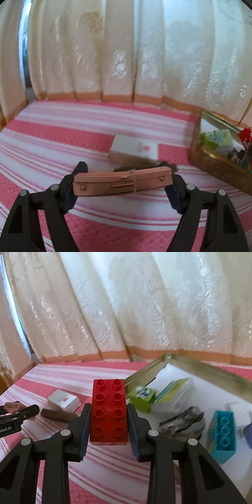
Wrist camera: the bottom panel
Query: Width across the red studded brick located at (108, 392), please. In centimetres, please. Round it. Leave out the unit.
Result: 3
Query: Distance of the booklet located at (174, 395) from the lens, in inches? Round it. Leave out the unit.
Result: 7
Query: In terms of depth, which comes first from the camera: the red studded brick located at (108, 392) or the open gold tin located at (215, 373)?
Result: red studded brick
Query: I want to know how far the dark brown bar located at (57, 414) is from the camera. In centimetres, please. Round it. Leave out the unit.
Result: 25
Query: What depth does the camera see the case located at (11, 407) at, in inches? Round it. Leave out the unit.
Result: 8
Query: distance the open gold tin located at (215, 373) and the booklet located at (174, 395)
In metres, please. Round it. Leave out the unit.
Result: 0.12
